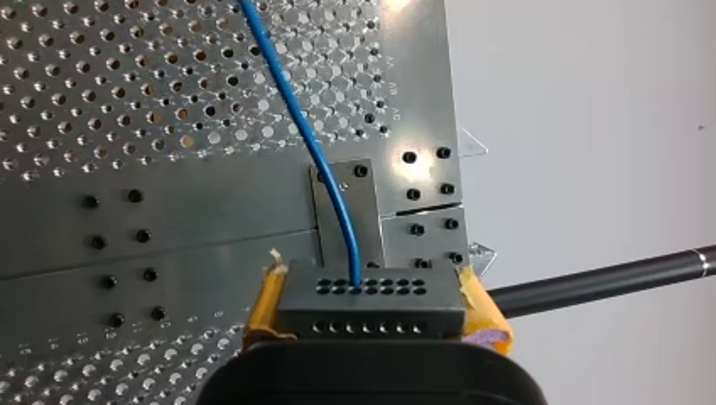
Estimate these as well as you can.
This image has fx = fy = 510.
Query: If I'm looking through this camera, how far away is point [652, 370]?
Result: 521 mm
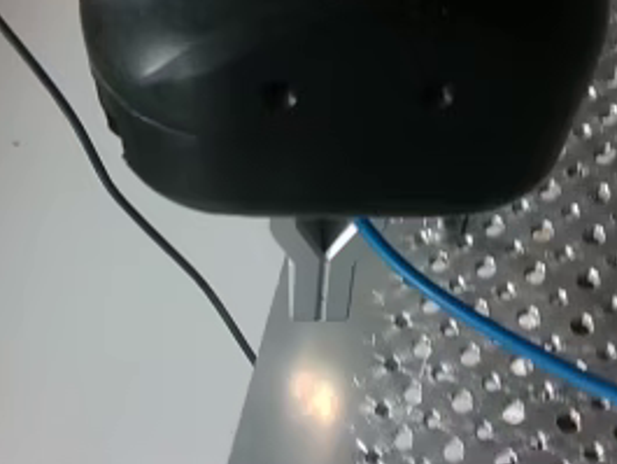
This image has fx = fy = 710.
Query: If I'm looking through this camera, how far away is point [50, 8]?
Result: 1518 mm
